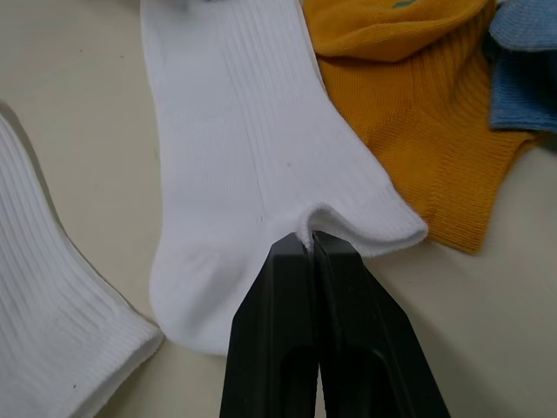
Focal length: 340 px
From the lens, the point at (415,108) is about 13.2 cm away.
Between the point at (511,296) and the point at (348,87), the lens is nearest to the point at (511,296).
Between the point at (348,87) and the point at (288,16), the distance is 5.0 cm.
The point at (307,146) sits 13.8 cm from the camera.
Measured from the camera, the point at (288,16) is 16.1 cm away.
